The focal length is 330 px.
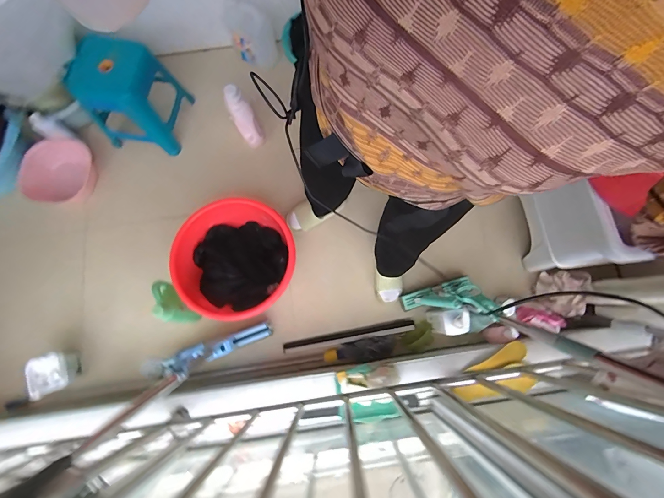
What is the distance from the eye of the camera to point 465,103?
214mm

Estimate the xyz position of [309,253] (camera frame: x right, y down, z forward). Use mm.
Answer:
(-87, 17, 1256)

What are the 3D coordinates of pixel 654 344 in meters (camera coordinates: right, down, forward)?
(0.912, 0.272, 0.929)

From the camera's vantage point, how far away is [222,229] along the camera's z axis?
1161 millimetres

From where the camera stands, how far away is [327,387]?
995mm

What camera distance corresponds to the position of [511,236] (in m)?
1.21

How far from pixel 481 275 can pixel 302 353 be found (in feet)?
2.35

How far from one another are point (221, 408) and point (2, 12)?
151.9cm

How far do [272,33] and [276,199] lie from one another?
2.259 ft

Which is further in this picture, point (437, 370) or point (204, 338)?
point (204, 338)

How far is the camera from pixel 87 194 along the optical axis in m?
1.25

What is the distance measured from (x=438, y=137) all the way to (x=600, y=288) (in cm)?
113.2

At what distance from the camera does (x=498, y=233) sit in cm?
120.7

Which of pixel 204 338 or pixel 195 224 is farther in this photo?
pixel 204 338

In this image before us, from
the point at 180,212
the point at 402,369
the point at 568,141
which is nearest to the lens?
the point at 568,141

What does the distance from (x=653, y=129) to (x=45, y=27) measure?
1.83 meters

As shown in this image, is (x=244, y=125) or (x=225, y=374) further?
(x=244, y=125)

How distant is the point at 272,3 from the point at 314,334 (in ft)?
4.18

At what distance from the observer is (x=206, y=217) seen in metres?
1.10

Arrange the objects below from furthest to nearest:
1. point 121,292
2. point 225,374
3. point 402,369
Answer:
1. point 121,292
2. point 225,374
3. point 402,369

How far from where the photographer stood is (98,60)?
1103 millimetres

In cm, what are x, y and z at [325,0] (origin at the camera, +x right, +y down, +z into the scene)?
(-0.4, -16.3, 21.5)

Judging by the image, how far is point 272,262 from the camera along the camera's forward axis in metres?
1.16
